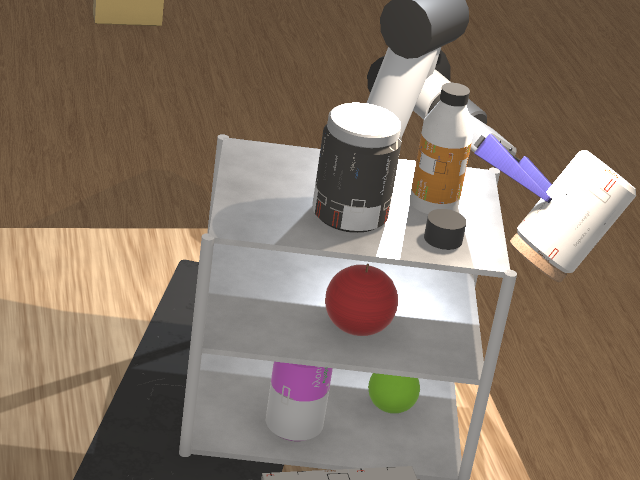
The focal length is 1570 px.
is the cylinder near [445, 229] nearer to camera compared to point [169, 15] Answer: yes
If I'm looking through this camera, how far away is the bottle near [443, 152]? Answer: roughly 1.67 m
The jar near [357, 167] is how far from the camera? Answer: roughly 1.61 m
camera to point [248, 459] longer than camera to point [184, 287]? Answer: no
